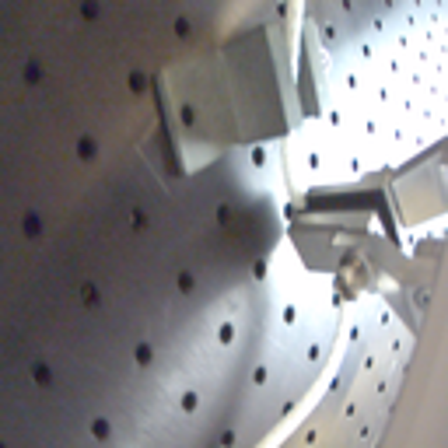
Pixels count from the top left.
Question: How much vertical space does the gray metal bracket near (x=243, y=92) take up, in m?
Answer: About 0.028 metres

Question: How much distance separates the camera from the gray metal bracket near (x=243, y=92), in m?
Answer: About 0.130 metres

